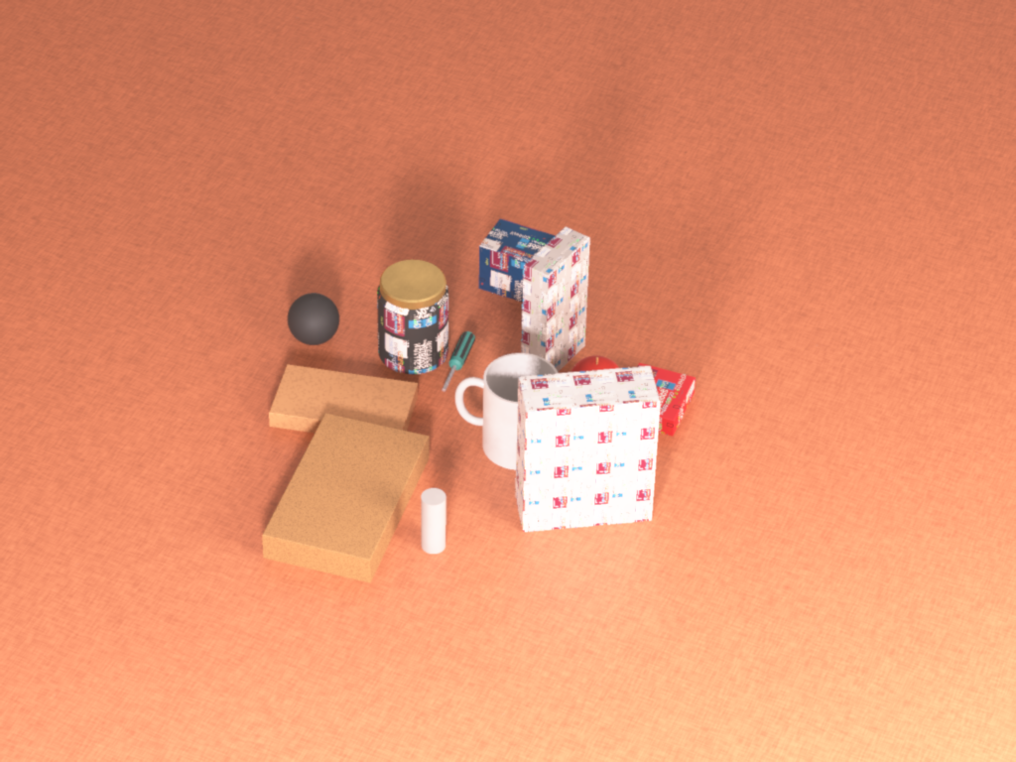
Taking 6 m as the threshold, is the jar near 413,317 beyond it from the camera? Return JSON.
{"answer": false}
Is distance camera to the screwdriver near 459,354 smaller than 7.2 m? Return JSON.
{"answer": true}
At what distance from the camera does point 178,54 appear (meters)? Return JSON.
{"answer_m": 4.14}
